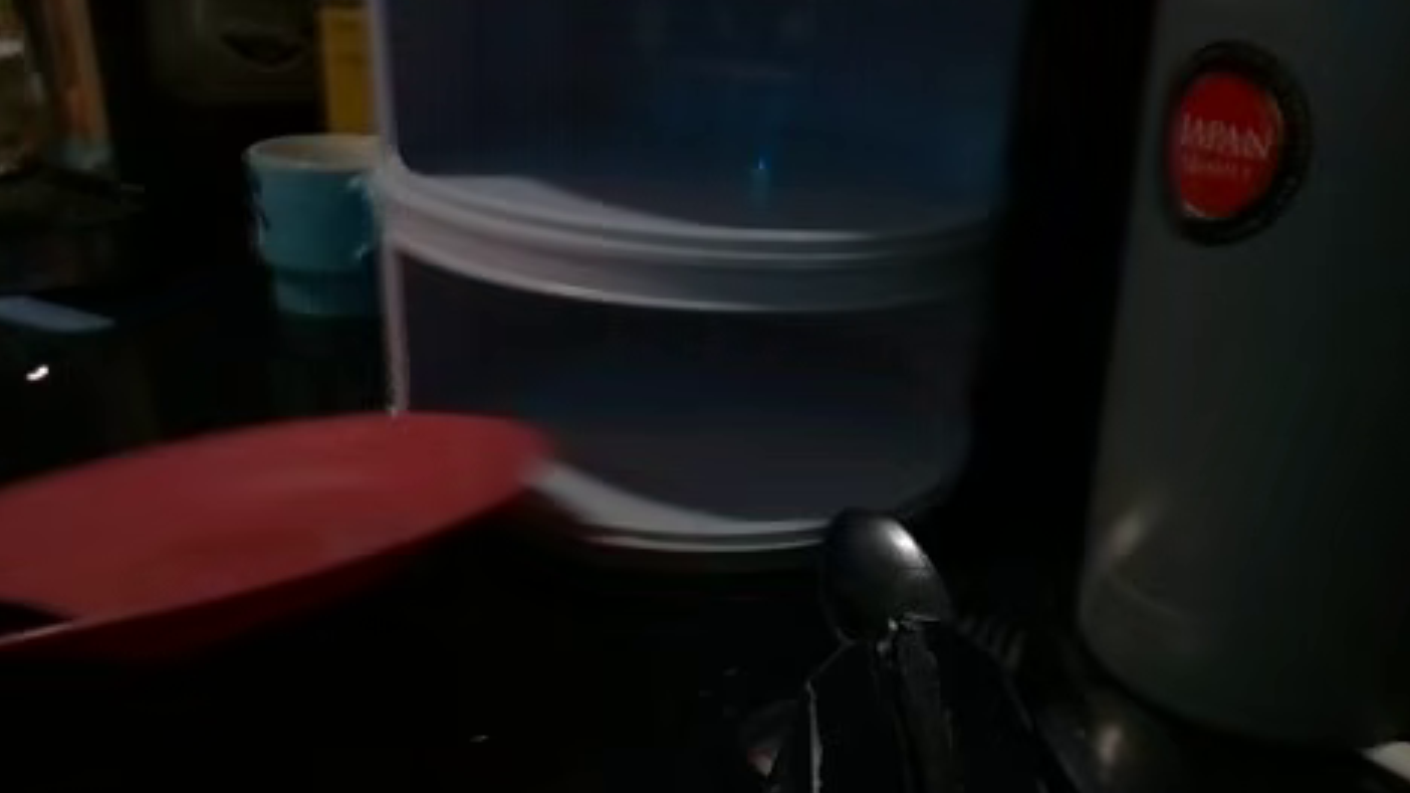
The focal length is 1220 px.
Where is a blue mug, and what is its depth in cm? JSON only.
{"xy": [317, 221], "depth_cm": 59.2}
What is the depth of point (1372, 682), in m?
0.324
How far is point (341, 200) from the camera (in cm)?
58.9
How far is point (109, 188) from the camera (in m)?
0.667
